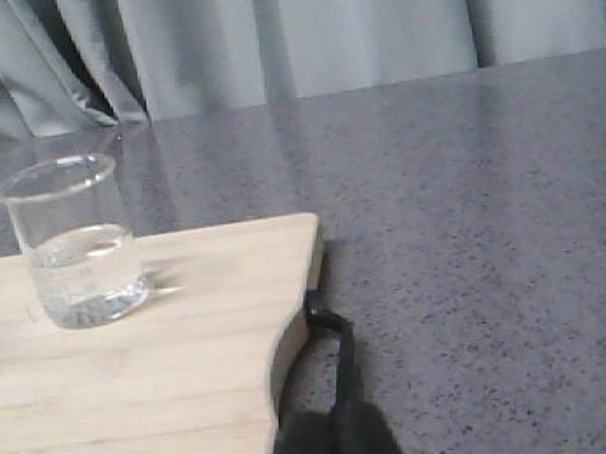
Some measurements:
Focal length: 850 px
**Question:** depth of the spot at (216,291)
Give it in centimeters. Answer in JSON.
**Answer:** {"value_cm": 36.6}

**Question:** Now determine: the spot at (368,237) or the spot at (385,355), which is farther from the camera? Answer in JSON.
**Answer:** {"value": "spot at (368,237)"}

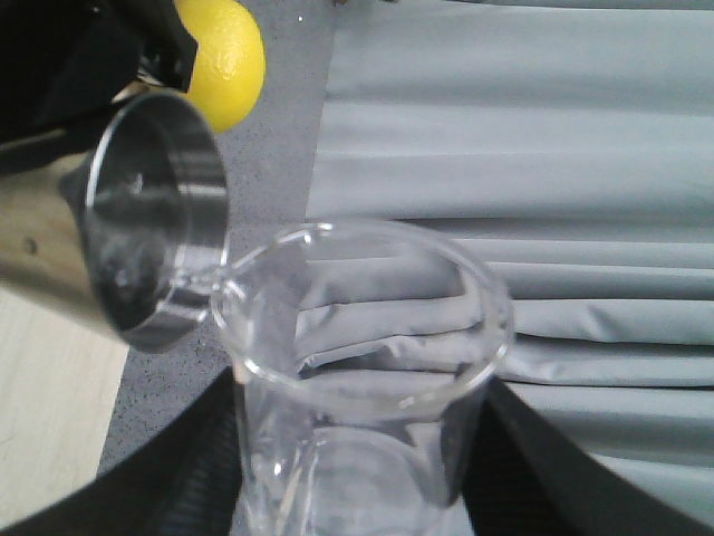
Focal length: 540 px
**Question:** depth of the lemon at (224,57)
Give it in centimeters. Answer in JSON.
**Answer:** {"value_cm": 29.1}

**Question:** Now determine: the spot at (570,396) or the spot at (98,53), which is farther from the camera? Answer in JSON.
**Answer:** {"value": "spot at (570,396)"}

